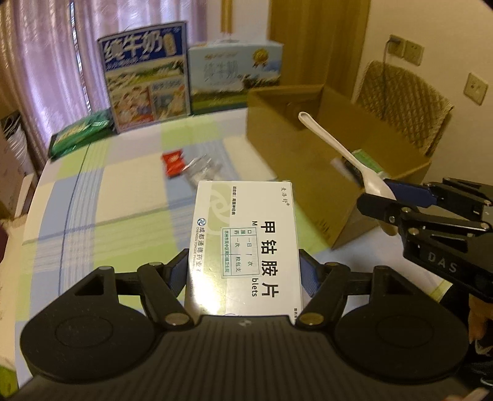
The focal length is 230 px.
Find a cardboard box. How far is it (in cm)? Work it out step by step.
Location: (243, 262)
Edge pixels: (189, 250), (297, 252)
Span in pixels = √((297 - 189)² + (252 - 250)²) = 108 px
Physical span ≈ 6.7 cm
Depth = focal length · physical span / span in pixels = 230 · 6.7 / 108 = 14.3 cm
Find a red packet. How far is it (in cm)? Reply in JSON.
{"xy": [173, 160], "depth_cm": 45.0}
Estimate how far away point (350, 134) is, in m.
0.487
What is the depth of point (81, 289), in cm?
6.7
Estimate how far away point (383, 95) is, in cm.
74.9
